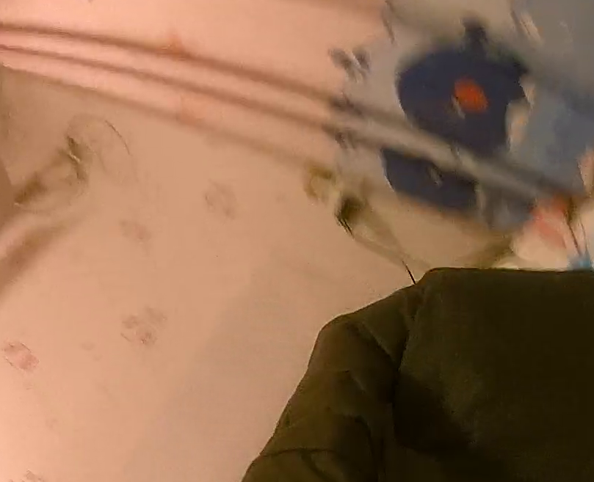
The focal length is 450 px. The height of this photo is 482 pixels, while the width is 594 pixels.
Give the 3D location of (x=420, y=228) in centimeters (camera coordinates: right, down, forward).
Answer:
(28.6, -3.2, 103.0)

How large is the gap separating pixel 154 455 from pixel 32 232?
0.851 m

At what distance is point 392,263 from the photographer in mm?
1216

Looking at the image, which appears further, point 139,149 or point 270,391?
point 139,149

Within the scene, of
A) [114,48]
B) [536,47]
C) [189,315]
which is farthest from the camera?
[189,315]

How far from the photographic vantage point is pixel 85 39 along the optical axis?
0.985m

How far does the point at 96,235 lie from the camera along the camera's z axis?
4.342 ft

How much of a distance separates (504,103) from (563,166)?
0.150 m

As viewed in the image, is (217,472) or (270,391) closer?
(217,472)

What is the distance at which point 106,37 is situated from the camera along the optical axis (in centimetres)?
95.9

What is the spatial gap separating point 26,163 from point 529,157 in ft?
5.397

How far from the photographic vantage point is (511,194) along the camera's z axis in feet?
2.659

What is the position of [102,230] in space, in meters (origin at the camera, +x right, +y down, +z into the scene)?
(-0.620, -0.049, 1.344)

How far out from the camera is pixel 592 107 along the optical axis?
61.7cm

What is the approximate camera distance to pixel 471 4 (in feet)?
1.985

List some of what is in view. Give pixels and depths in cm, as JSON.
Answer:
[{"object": "pale patterned wall", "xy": [111, 366], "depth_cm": 102.0}]

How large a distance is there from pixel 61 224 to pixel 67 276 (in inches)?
9.33

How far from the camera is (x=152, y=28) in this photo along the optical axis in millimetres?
900
